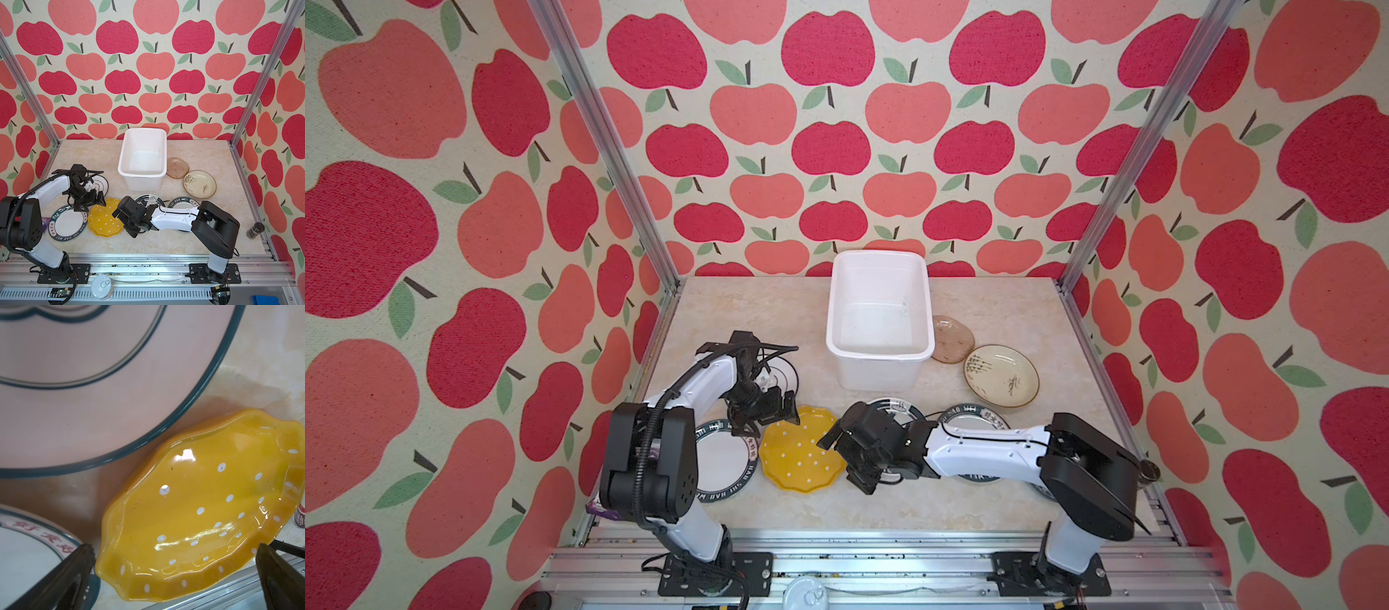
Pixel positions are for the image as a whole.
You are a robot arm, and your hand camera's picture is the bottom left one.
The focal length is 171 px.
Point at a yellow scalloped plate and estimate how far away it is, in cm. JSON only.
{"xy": [205, 502], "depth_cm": 14.8}
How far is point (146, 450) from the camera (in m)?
0.11
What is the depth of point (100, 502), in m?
0.12
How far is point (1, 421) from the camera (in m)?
0.08
